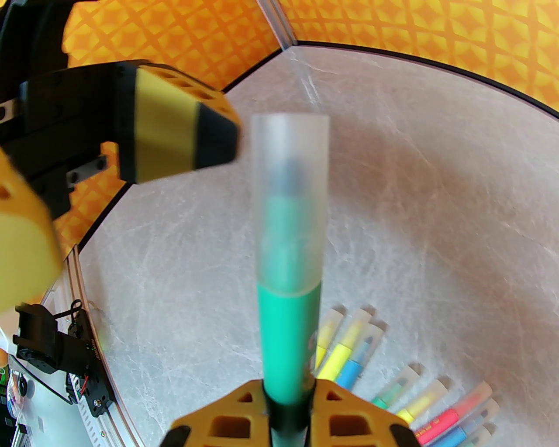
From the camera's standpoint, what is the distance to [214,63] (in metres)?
0.57

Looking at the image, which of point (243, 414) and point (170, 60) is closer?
point (243, 414)

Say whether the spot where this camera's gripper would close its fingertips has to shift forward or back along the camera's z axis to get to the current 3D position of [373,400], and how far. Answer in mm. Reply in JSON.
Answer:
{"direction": "forward", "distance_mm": 120}

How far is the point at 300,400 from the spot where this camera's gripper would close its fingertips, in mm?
17

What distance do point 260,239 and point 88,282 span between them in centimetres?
54.0

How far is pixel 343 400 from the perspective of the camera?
7.4 centimetres

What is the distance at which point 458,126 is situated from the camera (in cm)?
30.6

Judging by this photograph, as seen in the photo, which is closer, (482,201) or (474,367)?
(474,367)

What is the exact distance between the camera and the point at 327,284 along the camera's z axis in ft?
0.92

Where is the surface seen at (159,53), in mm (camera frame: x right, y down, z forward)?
(-263, -398, 477)

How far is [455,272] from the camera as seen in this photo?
23.5cm

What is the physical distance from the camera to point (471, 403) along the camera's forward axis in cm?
17.0

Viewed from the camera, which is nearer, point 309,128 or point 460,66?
point 309,128

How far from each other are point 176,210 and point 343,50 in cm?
46.0

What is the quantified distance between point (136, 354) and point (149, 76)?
0.35m

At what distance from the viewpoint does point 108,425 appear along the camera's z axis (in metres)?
0.29

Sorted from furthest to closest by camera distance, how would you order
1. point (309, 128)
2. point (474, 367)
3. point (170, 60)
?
point (170, 60) → point (474, 367) → point (309, 128)

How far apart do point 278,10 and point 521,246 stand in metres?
0.71

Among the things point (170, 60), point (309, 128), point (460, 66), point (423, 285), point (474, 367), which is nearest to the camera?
point (309, 128)

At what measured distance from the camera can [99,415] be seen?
0.985 feet

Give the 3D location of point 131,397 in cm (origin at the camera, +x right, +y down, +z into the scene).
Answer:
(-19.7, 20.2, 29.9)

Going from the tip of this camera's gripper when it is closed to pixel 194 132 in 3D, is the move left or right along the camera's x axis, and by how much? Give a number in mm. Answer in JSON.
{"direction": "left", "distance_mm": 36}

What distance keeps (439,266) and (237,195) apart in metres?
0.27

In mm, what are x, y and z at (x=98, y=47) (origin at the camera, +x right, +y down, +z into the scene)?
(-368, -384, 380)

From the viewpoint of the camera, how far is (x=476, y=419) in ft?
0.53

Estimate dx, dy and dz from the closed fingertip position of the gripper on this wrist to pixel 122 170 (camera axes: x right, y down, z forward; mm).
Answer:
(-83, -85, 38)

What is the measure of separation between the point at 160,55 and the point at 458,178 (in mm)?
595
